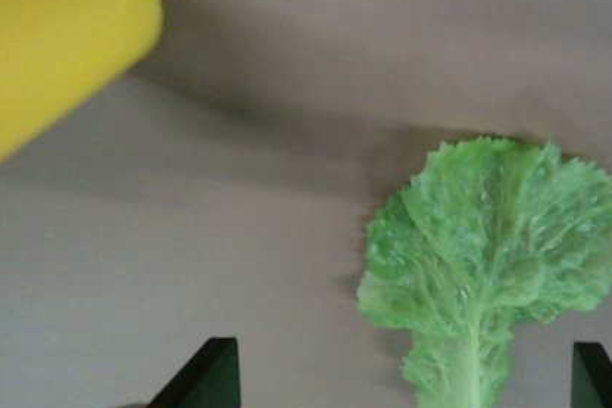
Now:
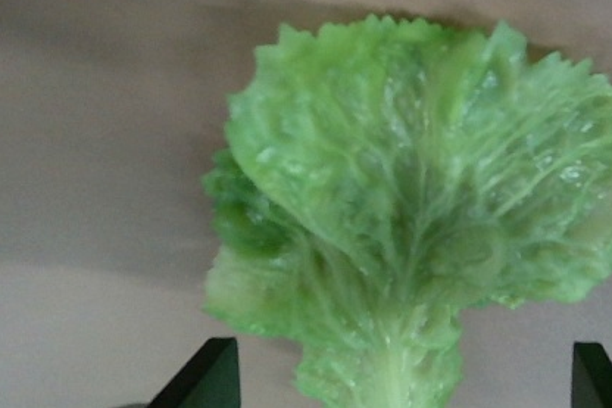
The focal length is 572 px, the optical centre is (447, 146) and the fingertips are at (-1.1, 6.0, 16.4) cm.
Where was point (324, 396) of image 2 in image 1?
[422, 378]
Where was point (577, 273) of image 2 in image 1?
[589, 290]
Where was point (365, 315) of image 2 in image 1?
[459, 314]
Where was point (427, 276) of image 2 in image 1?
[499, 287]
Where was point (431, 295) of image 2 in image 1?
[501, 300]
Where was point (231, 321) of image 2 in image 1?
[372, 318]
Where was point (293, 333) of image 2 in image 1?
[413, 325]
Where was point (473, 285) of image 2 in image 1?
[526, 293]
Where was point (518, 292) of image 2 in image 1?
[552, 303]
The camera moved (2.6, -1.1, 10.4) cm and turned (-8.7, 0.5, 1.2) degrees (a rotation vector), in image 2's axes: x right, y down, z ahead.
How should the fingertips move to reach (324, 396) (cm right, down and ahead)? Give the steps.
In image 1: (422, 378)
Lens distortion: small
With the camera's turn undone = (422, 378) rotated by (8.7, -0.5, -1.2) degrees = (422, 283)
Shift in y = 283 - 396 = -113 px
Pixels from centre = 283 - 146 = 137 px
Depth = (focal length * move down - pixels from centre * move ahead) / shift = (572 * (-1.1) - 137 * 10.4) / (-113) = (-629.2 - 1424.8) / (-113) = -2054 / (-113) = 18.2 cm
Right of the camera = (x - centre x) * depth / focal length = (324 - 447) * 18.2 / 572 = -3.9 cm
Down from the camera = (y - centre y) * depth / focal length = (396 - 146) * 18.2 / 572 = 8.0 cm
Offset = (right, down, depth) - fingertips = (-3.9, 8.0, 18.2) - (-1.1, 6.0, 16.4) = (-2.8, 2.0, 1.8) cm
If I closed now, would that point be between the fingertips? no
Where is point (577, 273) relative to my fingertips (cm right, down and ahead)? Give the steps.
In image 1: (589, 290)
Lens distortion: small
With the camera's turn undone = (589, 290) rotated by (8.7, -0.5, -1.2) degrees = (582, 197)
Shift in y = 197 - 273 = -76 px
Pixels from centre = 197 - 146 = 51 px
Depth = (focal length * move down - pixels from centre * move ahead) / shift = (572 * (-1.1) - 51 * 10.4) / (-76) = (-629.2 - 530.4) / (-76) = -1159.6 / (-76) = 15.3 cm
Right of the camera = (x - centre x) * depth / focal length = (577 - 447) * 15.3 / 572 = 3.5 cm
Down from the camera = (y - centre y) * depth / focal length = (273 - 146) * 15.3 / 572 = 3.4 cm
Offset = (right, down, depth) - fingertips = (3.5, 3.4, 15.3) - (-1.1, 6.0, 16.4) = (4.6, -2.6, -1.1) cm
If I closed now, would that point be between the fingertips? no
